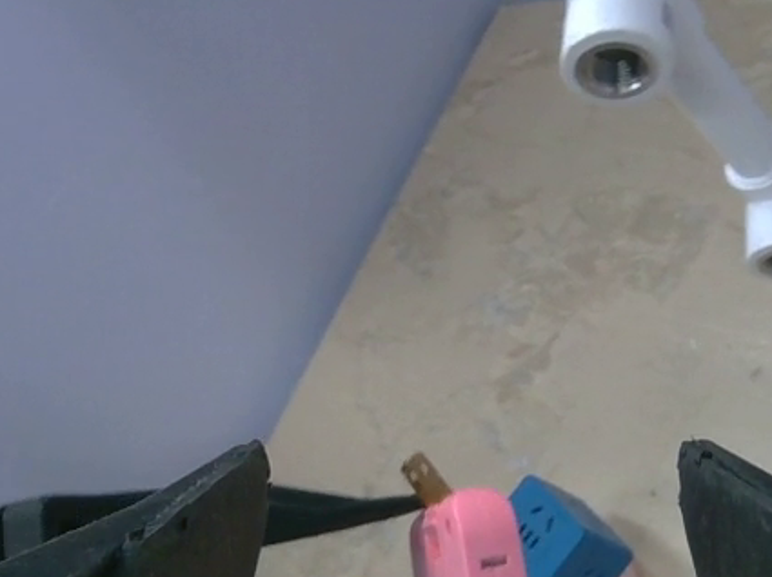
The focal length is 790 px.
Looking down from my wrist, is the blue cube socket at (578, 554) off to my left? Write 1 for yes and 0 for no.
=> 0
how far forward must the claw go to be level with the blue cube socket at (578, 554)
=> 4.8in
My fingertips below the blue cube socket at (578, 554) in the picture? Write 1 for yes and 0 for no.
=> 0
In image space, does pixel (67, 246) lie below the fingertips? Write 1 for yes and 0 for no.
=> 0
